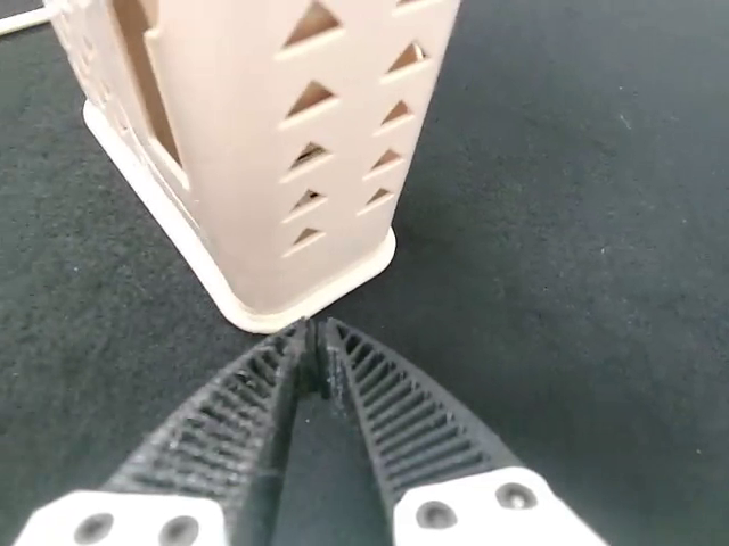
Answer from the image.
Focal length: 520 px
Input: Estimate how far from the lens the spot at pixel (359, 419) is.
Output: 100 mm
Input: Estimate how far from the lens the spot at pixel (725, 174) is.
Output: 238 mm
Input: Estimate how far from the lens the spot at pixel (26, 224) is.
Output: 183 mm
